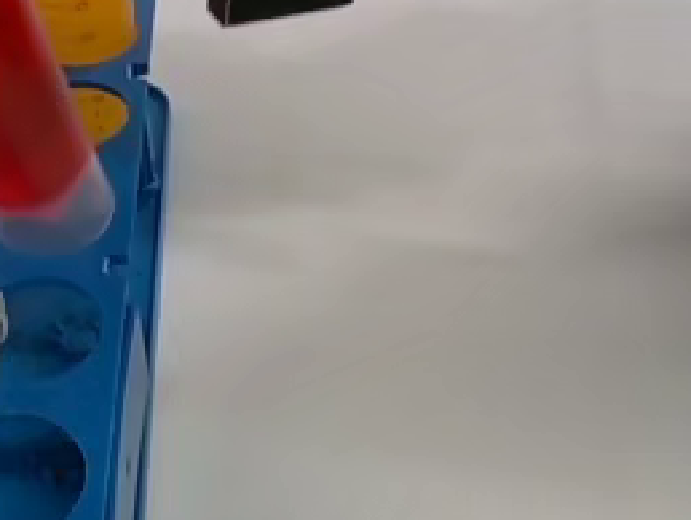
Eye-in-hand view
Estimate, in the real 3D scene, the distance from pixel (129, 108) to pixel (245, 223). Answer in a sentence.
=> Going straight from pixel (129, 108) to pixel (245, 223) covers 5.1 cm.
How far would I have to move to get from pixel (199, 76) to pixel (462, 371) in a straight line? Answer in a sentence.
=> The vector from pixel (199, 76) to pixel (462, 371) has a length of 14.0 cm.
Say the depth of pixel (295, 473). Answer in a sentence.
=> The camera sees pixel (295, 473) at a depth of 23.1 cm.
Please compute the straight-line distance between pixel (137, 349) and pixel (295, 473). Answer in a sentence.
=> distance from pixel (137, 349) to pixel (295, 473) is roughly 4.5 cm
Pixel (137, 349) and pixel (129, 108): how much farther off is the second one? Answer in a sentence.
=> Seen from the camera, pixel (129, 108) lies further off than pixel (137, 349) by about 3.4 cm.
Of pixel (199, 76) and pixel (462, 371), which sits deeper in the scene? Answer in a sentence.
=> Of pixel (199, 76) and pixel (462, 371), the camera is farther from pixel (199, 76).
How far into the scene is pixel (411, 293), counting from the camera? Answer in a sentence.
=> The z-distance from the camera to pixel (411, 293) is 27.2 cm.
